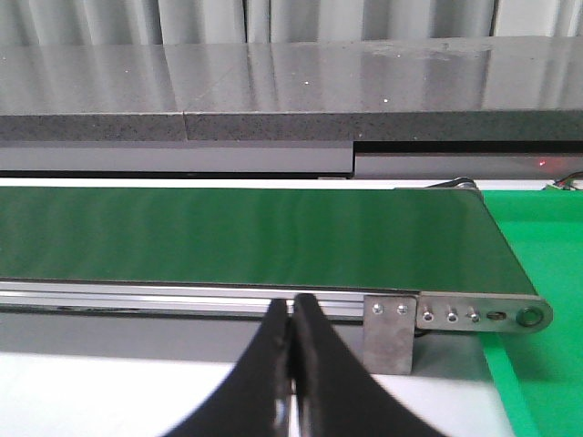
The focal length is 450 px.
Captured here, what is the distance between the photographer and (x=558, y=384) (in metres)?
0.31

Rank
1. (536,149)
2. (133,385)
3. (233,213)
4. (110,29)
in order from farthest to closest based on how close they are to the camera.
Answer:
(110,29)
(536,149)
(233,213)
(133,385)

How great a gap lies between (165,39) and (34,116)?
0.69 m

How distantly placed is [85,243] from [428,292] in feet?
0.86

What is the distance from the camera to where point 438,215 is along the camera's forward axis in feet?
1.24

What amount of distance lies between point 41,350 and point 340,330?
236 mm

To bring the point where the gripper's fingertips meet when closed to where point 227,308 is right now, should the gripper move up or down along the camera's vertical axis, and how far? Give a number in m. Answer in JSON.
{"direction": "down", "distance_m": 0.037}

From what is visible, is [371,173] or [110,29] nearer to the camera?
[371,173]

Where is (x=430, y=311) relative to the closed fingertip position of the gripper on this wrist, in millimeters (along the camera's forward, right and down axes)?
(173, 88, 35)

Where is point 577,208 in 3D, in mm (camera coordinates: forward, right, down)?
(480, 306, 1)

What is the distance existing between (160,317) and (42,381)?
0.313 feet

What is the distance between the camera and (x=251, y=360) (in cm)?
8.3

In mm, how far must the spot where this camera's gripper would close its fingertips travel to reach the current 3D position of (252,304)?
196

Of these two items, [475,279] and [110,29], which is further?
[110,29]

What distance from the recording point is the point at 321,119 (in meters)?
0.58

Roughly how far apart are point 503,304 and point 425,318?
48 mm

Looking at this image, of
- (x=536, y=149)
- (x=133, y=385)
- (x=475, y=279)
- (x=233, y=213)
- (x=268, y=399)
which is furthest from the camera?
(x=536, y=149)

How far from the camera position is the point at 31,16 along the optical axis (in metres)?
1.23

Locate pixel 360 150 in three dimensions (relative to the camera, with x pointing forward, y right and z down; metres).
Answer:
(0.610, 0.097, -0.078)

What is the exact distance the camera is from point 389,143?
602 millimetres

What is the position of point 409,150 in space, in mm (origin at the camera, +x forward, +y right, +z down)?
(607, 163, -77)

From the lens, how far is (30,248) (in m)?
0.35

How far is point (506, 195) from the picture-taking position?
49.0cm

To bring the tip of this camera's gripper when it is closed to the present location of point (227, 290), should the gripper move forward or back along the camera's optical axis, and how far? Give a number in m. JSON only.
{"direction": "forward", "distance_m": 0.190}

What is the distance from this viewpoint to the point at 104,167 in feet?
2.14

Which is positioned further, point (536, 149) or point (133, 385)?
point (536, 149)

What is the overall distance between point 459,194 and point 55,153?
546 mm
